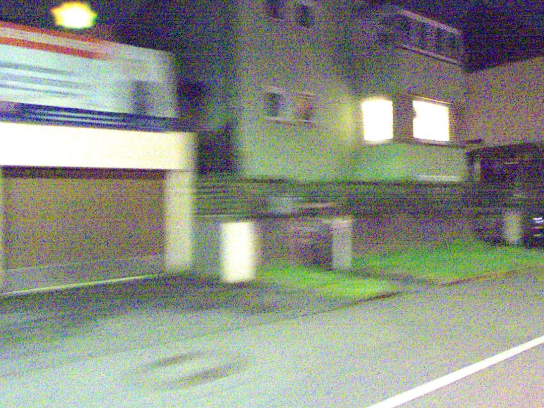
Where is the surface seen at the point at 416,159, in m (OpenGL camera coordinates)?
(4.53, 1.35, -15.27)

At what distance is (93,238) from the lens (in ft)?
30.4

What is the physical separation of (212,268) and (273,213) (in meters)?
1.59

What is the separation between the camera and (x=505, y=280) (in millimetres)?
8588

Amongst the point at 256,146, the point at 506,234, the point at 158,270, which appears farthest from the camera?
the point at 506,234

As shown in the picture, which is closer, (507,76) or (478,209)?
(478,209)

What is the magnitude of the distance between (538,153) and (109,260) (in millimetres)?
17070

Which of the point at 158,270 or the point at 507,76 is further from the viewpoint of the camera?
the point at 507,76

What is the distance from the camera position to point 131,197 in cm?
974

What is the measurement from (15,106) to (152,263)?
3.71 m

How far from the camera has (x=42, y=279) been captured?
8.72 meters

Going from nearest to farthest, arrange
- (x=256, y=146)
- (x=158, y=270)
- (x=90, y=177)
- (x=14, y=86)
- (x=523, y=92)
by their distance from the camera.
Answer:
(x=14, y=86) → (x=90, y=177) → (x=158, y=270) → (x=256, y=146) → (x=523, y=92)

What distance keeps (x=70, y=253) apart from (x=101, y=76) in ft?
10.6

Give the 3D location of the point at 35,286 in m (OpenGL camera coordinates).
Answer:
(-4.10, -1.38, -8.65)

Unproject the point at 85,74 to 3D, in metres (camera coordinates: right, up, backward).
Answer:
(-3.46, 2.31, -9.14)

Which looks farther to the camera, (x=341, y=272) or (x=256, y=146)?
(x=256, y=146)

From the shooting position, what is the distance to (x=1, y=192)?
328 inches

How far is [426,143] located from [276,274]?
9002 millimetres

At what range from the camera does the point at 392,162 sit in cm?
1514

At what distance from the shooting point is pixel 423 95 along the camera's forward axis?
15639 millimetres

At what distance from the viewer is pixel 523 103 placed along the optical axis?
2249 centimetres

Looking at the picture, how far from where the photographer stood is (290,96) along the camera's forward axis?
14.4 meters

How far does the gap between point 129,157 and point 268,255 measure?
325 centimetres
